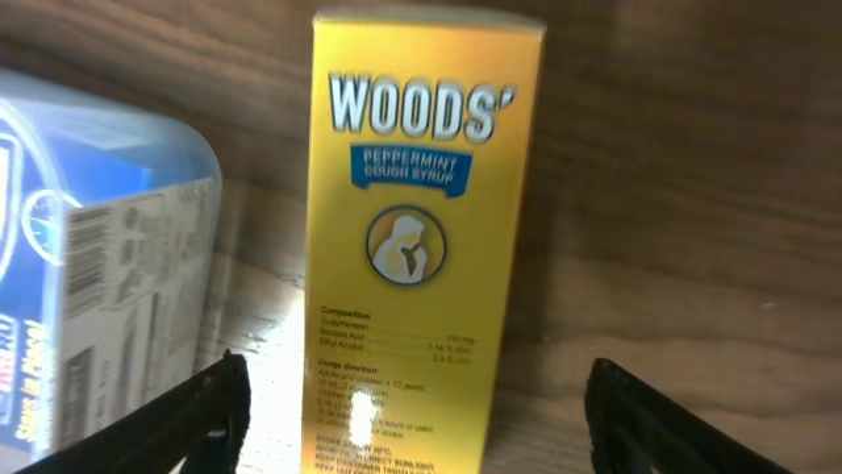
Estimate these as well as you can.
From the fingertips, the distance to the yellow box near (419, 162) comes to 51 mm.
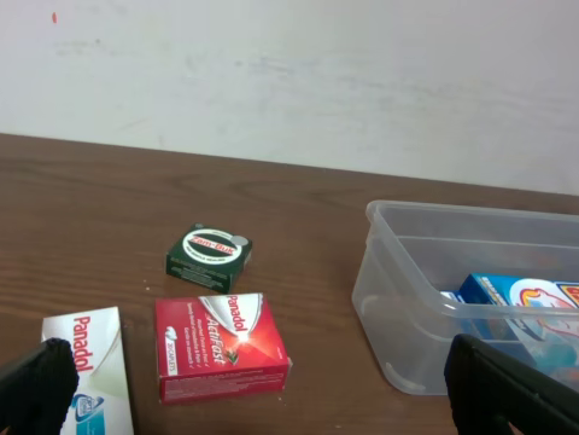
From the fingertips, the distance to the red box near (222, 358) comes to 177 mm.
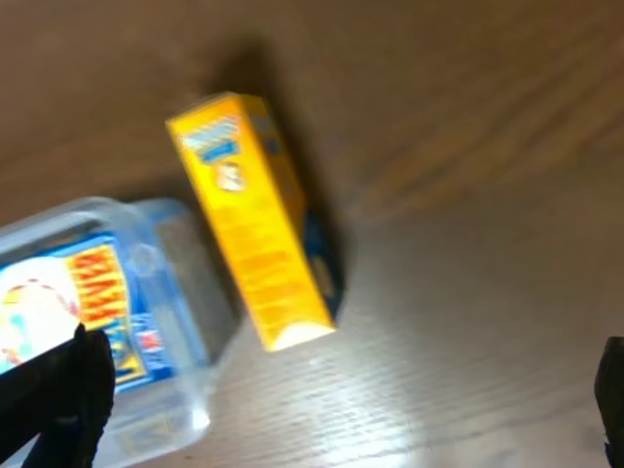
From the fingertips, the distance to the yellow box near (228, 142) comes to 193 mm.
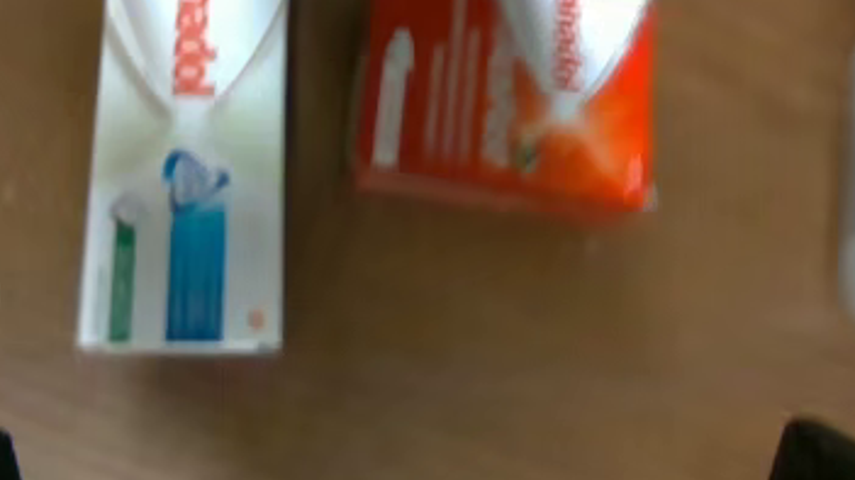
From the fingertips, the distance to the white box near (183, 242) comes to 122 mm.
